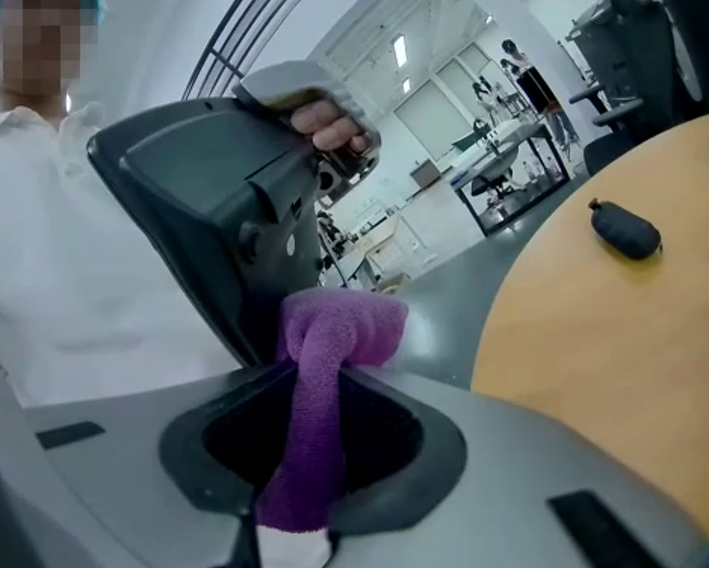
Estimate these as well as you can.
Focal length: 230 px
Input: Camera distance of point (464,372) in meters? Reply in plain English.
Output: That's 1.22 m.
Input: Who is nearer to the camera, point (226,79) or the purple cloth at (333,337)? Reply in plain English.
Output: That would be the purple cloth at (333,337).
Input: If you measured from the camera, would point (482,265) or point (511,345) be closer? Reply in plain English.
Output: Point (511,345) is in front.
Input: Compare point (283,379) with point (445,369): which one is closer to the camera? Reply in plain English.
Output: Pretty sure it's point (283,379).
